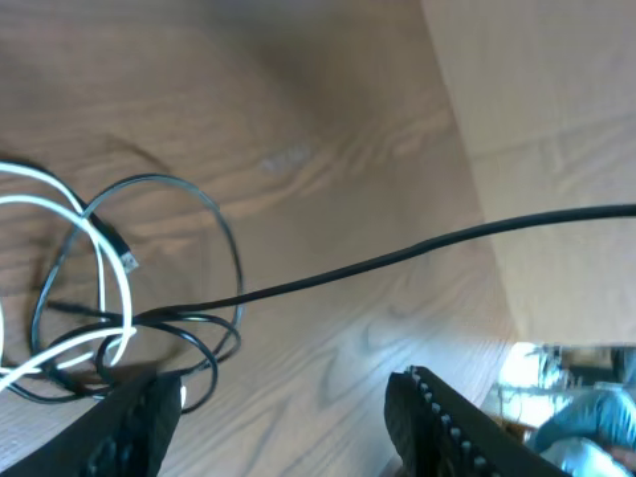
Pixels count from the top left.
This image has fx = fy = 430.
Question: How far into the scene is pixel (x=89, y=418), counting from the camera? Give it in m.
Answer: 0.067 metres

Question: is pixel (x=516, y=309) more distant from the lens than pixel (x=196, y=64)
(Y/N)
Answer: Y

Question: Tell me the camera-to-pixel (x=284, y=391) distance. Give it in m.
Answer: 0.429 metres

